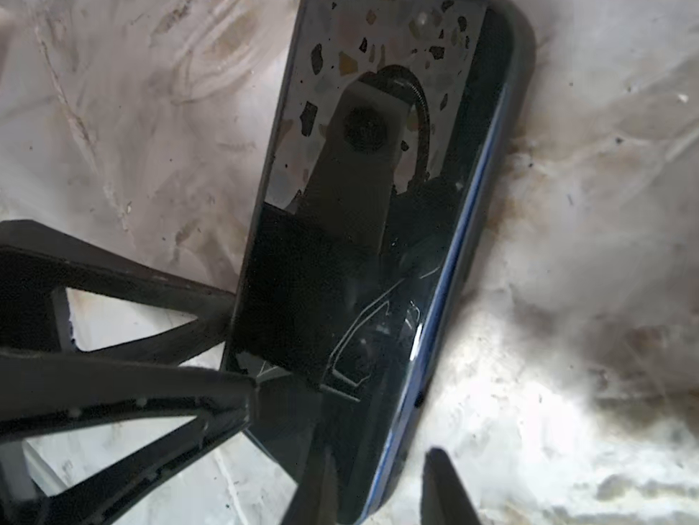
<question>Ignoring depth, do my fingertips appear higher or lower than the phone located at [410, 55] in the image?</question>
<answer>Lower.</answer>
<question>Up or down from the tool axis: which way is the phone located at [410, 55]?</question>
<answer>Up.</answer>
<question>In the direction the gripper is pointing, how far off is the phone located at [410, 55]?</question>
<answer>Approx. 6.8 cm.</answer>
